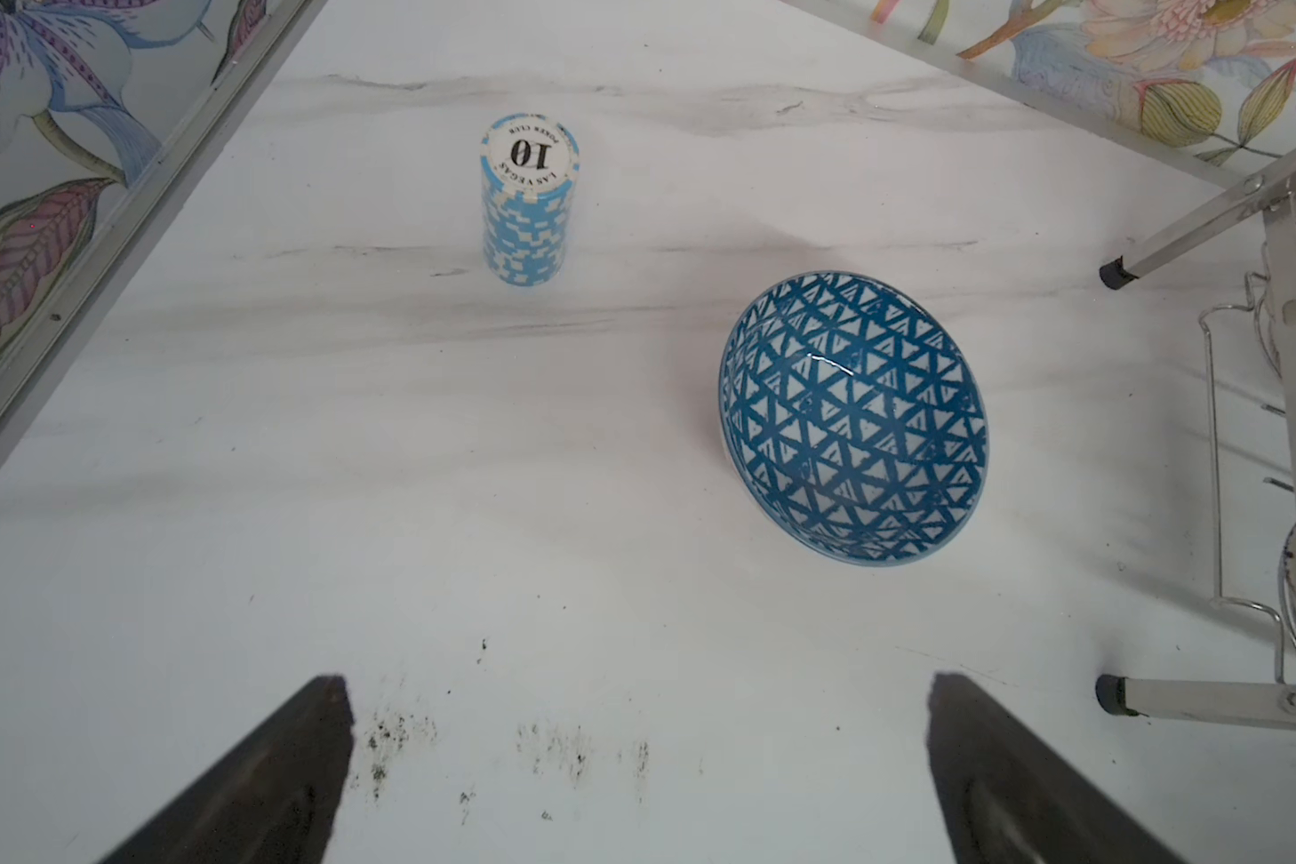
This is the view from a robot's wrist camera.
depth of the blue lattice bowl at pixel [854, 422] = 291 millimetres
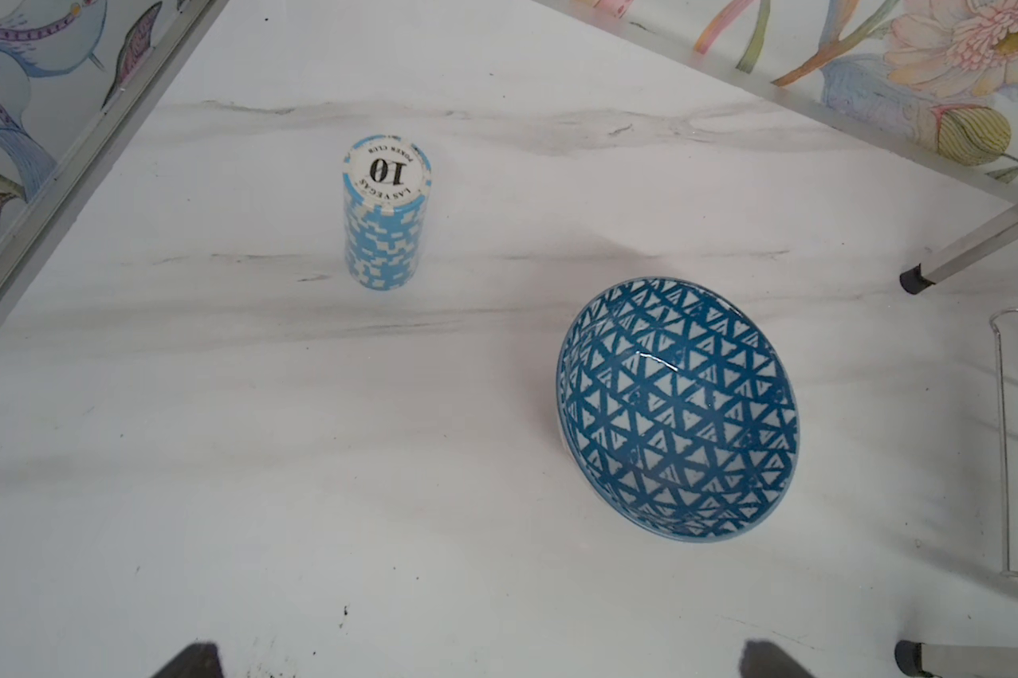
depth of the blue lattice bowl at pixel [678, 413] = 290 millimetres
